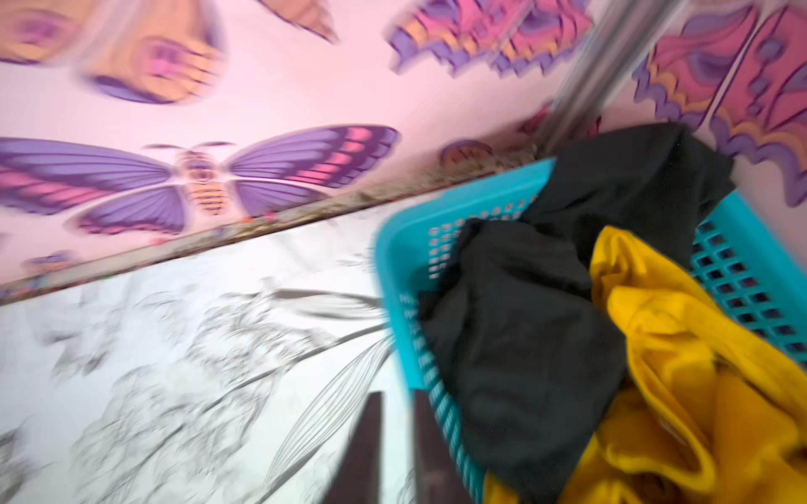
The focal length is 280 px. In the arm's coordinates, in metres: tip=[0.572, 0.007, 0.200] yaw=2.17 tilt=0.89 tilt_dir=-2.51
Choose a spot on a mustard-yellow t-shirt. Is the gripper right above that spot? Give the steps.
Mustard-yellow t-shirt: at (676, 349)
Going straight down, the gripper lands at: (405, 395)
Gap right in the picture ≈ 0.181 m
Gap up in the picture ≈ 0.030 m
Picture right, in the arm's axes = (cos(yaw), sin(yaw)) = (cos(2.17), sin(2.17)) = (-0.564, 0.826)
Picture up, in the arm's axes = (-sin(yaw), cos(yaw)) = (-0.826, -0.564)
Move = gap right · picture right + gap up · picture up = 0.181 · (-0.564, 0.826) + 0.030 · (-0.826, -0.564) = (-0.127, 0.133) m
Target = tip + move = (0.572, 0.007) + (-0.127, 0.133) = (0.445, 0.140) m
Distance to move = √((-0.127)² + 0.133²) = 0.184 m
Lined up (within 0.02 m)? 0.184 ≥ 0.02, so no
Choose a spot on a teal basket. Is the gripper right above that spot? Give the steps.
Teal basket: at (405, 245)
Going straight down, the gripper lands at: (405, 395)
Gap right in the picture ≈ 0.002 m
Gap up in the picture ≈ 0.097 m
Picture right, in the arm's axes = (cos(yaw), sin(yaw)) = (cos(2.17), sin(2.17)) = (-0.564, 0.826)
Picture up, in the arm's axes = (-sin(yaw), cos(yaw)) = (-0.826, -0.564)
Move = gap right · picture right + gap up · picture up = 0.002 · (-0.564, 0.826) + 0.097 · (-0.826, -0.564) = (-0.081, -0.053) m
Target = tip + move = (0.572, 0.007) + (-0.081, -0.053) = (0.491, -0.046) m
Distance to move = √((-0.081)² + (-0.053)²) = 0.097 m
Lined up (within 0.02 m)? 0.097 ≥ 0.02, so no
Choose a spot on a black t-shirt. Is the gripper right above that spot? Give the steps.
Black t-shirt: at (524, 326)
Going straight down, the gripper lands at: (405, 395)
Gap right in the picture ≈ 0.081 m
Gap up in the picture ≈ 0.042 m
Picture right, in the arm's axes = (cos(yaw), sin(yaw)) = (cos(2.17), sin(2.17)) = (-0.564, 0.826)
Picture up, in the arm's axes = (-sin(yaw), cos(yaw)) = (-0.826, -0.564)
Move = gap right · picture right + gap up · picture up = 0.081 · (-0.564, 0.826) + 0.042 · (-0.826, -0.564) = (-0.080, 0.043) m
Target = tip + move = (0.572, 0.007) + (-0.080, 0.043) = (0.492, 0.050) m
Distance to move = √((-0.080)² + 0.043²) = 0.091 m
Lined up (within 0.02 m)? 0.091 ≥ 0.02, so no
